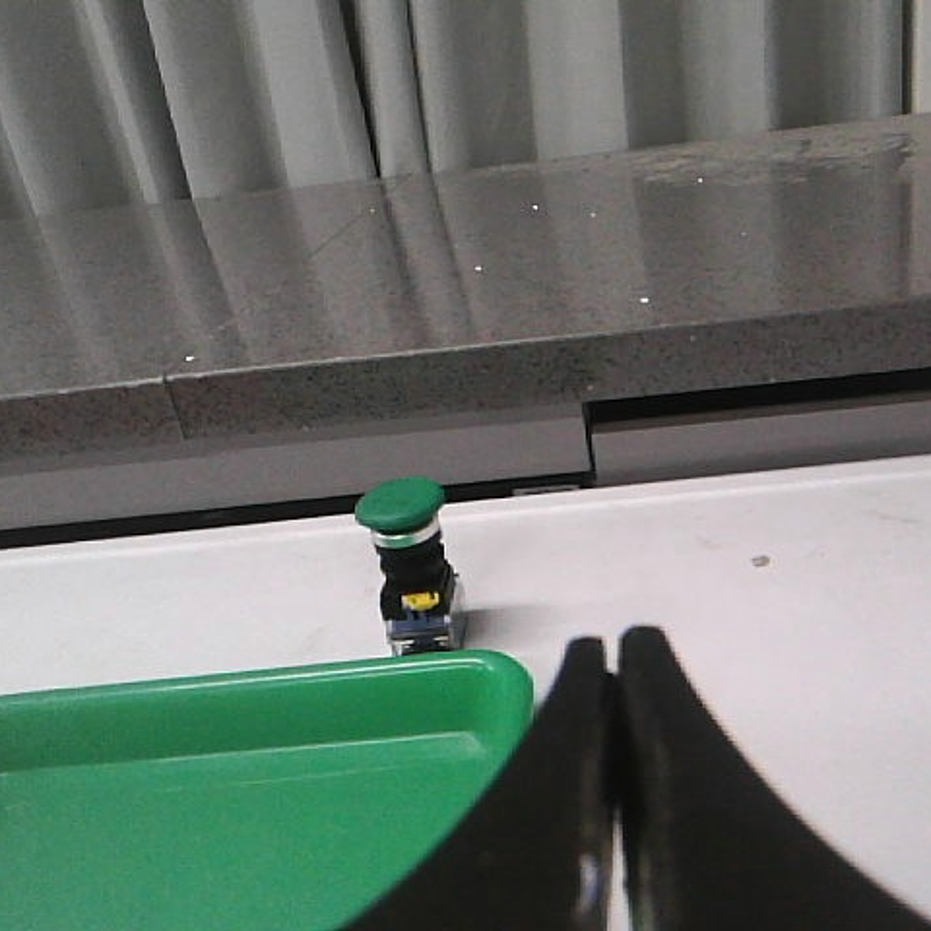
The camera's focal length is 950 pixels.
Operator: 20 millimetres of clearance, enough for the green cap at (400, 505)?
Robot: no
Operator: From where this photo was taken, how far away is the green cap at (400, 505)?
Robot: approximately 402 millimetres
